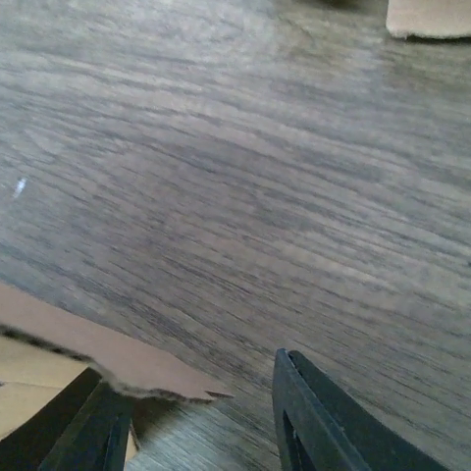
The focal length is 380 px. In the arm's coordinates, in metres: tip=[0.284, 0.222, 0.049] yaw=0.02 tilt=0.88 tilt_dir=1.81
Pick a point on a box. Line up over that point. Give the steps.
Box: at (425, 19)
Going straight down, the gripper lands at: (230, 381)
Error right in the image ≈ 0.083 m
Error up in the image ≈ 0.127 m
Image right, in the arm's axes = (cos(yaw), sin(yaw)) = (cos(0.02), sin(0.02)) = (1.000, 0.020)
Image up, in the arm's axes = (-sin(yaw), cos(yaw)) = (-0.020, 1.000)
Move = error right * image right + error up * image up = 0.083 * (1.000, 0.020) + 0.127 * (-0.020, 1.000) = (0.080, 0.129) m
Target = tip + move = (0.284, 0.222) + (0.080, 0.129) = (0.364, 0.351) m
Distance to move = sqrt(0.080^2 + 0.129^2) = 0.152 m
Lined up to begin with (within 0.02 m)? 0.152 >= 0.02, so no
